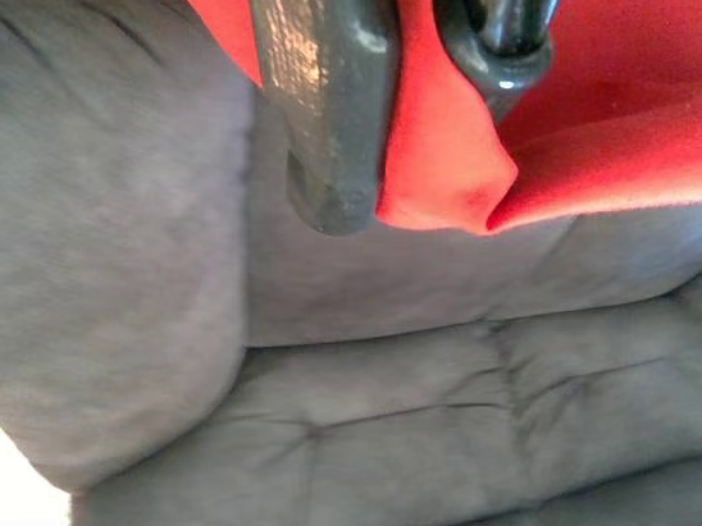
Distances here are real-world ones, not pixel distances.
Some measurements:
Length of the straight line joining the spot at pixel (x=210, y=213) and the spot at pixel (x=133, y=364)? 18.7 centimetres.
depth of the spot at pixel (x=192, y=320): 50.3 centimetres.
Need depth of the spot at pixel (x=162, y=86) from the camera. 29.9 centimetres.
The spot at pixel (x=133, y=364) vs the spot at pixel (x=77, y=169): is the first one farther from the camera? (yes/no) Yes.
